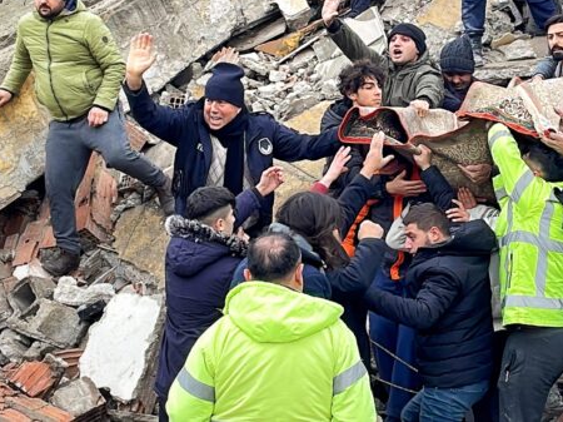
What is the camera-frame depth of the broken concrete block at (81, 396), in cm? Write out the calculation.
Opposite edges: (52, 404), (91, 380)
Physical size across the line of sight ~ 26.4 cm
Size in the image = sqrt((91 - 52)**2 + (404 - 380)**2) = 46 px
Focal length ~ 1040 px
Distance from the camera = focal length * physical size / size in the image = 1040 * 26.4 / 46 = 596.9 cm
